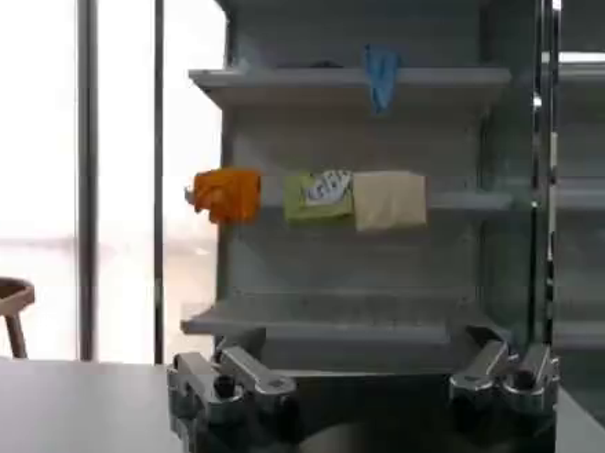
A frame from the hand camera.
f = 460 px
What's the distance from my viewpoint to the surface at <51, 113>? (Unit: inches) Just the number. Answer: 82.5
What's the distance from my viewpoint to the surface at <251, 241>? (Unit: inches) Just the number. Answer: 65.3
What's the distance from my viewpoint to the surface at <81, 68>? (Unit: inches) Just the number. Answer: 80.5
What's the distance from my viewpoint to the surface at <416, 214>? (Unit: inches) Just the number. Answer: 46.9
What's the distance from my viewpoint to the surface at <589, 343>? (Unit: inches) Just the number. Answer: 43.8
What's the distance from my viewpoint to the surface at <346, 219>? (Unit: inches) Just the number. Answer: 48.2
